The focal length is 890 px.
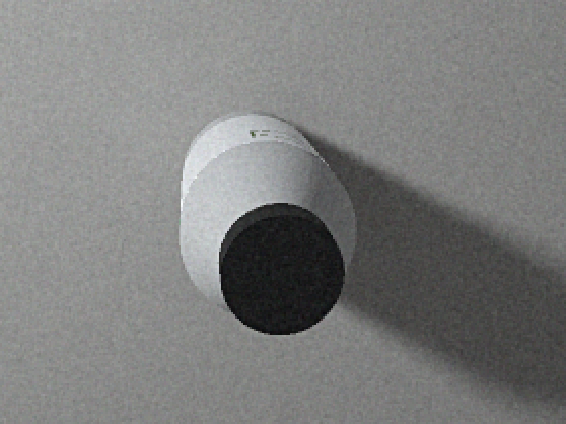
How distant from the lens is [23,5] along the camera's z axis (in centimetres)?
31.6

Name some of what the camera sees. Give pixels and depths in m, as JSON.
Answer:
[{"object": "bottle", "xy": [264, 224], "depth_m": 0.213}]

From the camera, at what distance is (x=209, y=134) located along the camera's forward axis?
30.5cm

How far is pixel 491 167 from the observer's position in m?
0.347

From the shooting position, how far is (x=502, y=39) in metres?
0.335

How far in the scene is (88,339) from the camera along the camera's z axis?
1.137 feet

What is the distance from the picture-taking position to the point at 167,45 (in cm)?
32.4

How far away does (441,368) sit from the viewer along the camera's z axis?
36.4 centimetres
